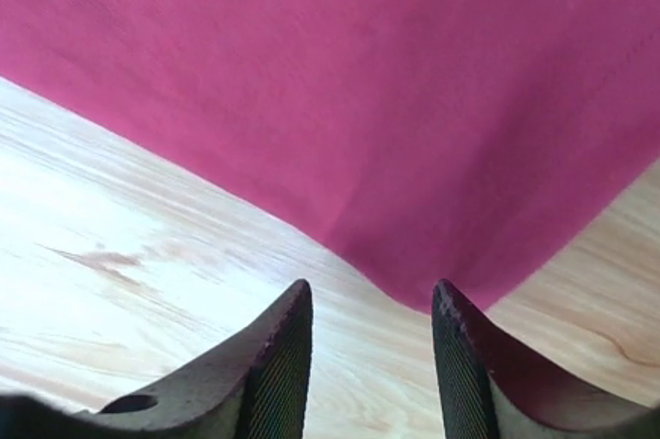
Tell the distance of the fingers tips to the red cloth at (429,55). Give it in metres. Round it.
It measures 0.06 m.
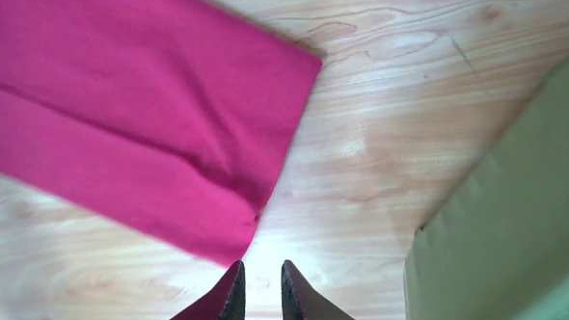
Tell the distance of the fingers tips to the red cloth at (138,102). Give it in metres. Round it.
It measures 0.21 m.
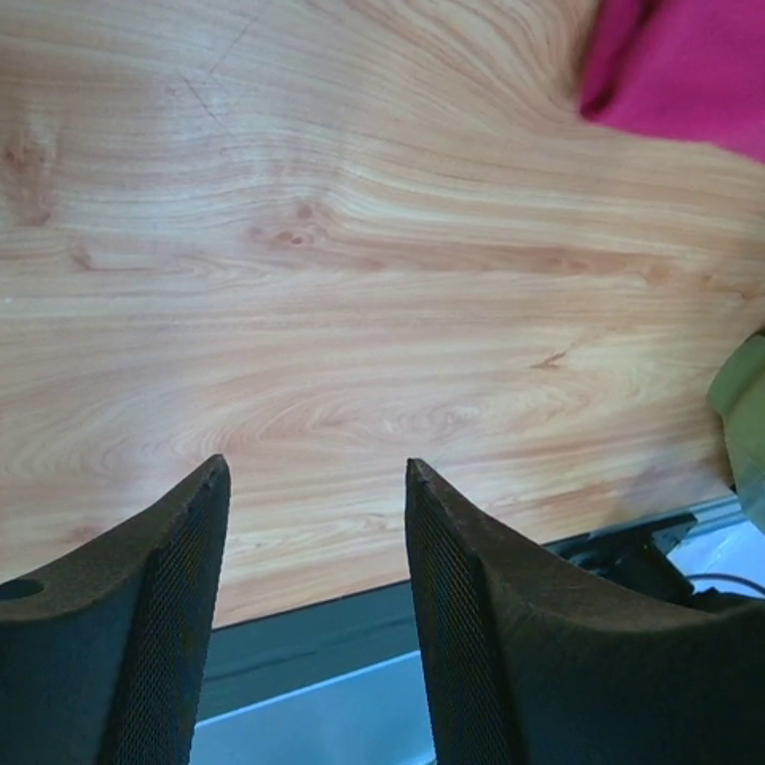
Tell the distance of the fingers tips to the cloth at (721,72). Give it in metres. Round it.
It measures 0.25 m.
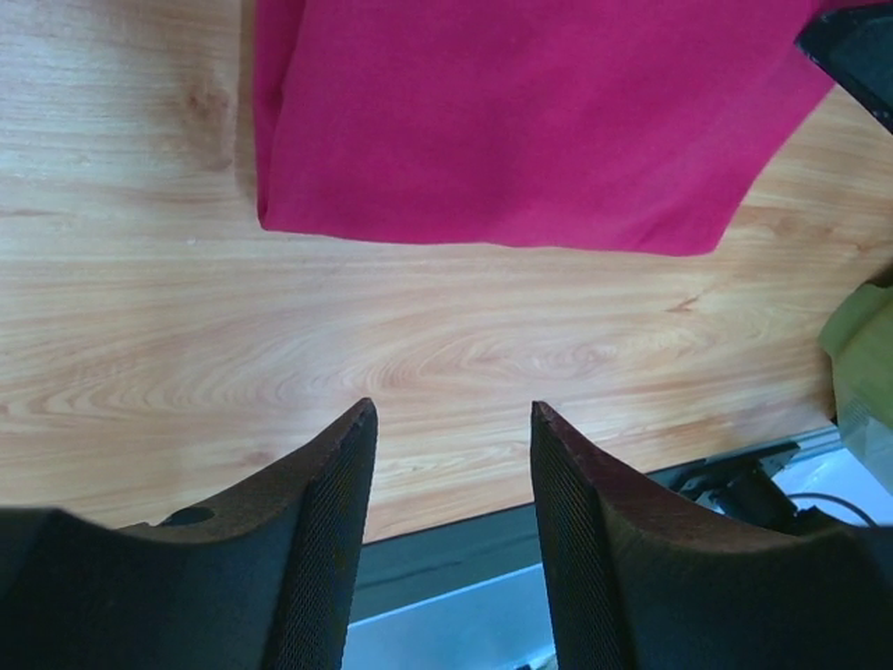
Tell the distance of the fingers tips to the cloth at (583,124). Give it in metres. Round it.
It measures 0.11 m.
